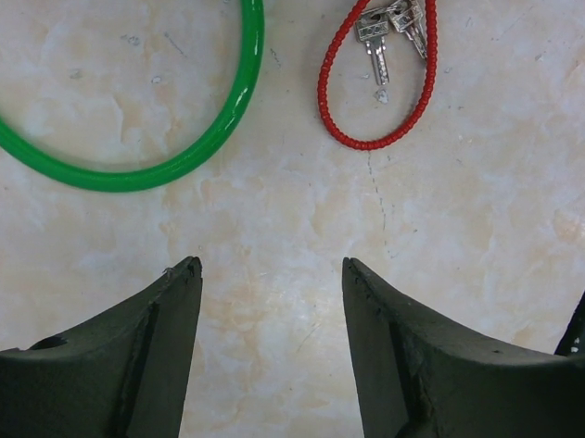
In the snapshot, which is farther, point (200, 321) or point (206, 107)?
point (200, 321)

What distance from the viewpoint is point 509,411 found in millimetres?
52

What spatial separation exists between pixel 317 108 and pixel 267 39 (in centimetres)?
4.8

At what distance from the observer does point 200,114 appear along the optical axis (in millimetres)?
230

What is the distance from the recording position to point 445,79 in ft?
0.76

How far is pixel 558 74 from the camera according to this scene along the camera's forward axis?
9.21 inches

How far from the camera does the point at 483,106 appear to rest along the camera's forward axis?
0.774 feet

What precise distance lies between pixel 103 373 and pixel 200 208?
0.606ft

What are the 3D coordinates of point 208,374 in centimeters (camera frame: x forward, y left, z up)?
(26.7, 5.7, -10.5)

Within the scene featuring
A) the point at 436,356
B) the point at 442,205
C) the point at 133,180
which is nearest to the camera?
the point at 436,356

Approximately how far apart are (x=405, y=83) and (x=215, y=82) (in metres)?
0.11

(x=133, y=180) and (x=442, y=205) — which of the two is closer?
(x=133, y=180)

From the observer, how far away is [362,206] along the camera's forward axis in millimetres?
246

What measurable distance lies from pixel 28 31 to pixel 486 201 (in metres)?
0.28

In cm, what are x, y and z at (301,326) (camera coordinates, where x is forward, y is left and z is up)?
(26.2, -0.6, -7.0)

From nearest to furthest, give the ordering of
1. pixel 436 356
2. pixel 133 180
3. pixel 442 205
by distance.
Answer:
pixel 436 356 < pixel 133 180 < pixel 442 205

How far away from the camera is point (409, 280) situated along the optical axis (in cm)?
25.8

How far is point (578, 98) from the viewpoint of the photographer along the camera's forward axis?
23.7 centimetres

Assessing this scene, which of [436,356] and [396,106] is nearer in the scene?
[436,356]

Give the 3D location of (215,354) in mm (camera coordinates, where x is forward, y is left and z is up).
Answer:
(264, 52, -90)

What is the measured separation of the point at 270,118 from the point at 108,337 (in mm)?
178

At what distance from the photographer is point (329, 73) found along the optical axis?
220 mm

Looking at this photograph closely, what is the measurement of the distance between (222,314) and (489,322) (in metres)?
0.17
